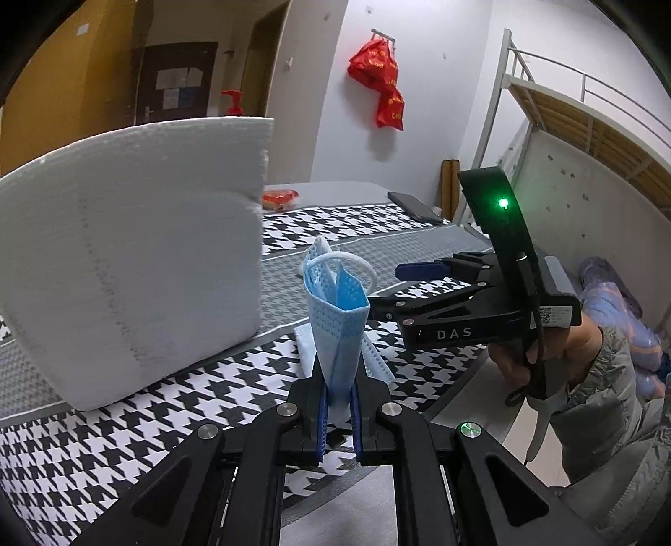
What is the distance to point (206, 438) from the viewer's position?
0.205ft

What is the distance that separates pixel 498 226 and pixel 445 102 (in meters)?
2.231

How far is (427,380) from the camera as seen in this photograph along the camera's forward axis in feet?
0.651

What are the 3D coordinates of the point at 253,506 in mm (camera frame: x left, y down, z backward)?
(19, 48, -40)

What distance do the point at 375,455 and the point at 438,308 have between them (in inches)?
4.74

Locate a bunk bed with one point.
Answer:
(587, 122)

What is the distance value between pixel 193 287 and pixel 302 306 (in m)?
0.123

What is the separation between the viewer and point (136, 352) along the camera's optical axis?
0.120 m

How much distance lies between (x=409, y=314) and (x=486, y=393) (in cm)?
11.9

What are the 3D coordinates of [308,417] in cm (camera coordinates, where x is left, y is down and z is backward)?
(1.0, 4.2, -7.9)

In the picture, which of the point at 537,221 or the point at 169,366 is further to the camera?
the point at 537,221

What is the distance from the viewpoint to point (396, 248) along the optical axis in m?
0.381

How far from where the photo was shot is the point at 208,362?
174 mm

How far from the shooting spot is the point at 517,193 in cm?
175.2

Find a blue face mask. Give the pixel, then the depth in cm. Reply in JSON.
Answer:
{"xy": [337, 327], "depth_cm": 7.9}

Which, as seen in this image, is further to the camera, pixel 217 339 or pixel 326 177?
pixel 326 177

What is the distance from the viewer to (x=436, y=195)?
2247 millimetres

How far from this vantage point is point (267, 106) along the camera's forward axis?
5.242 feet
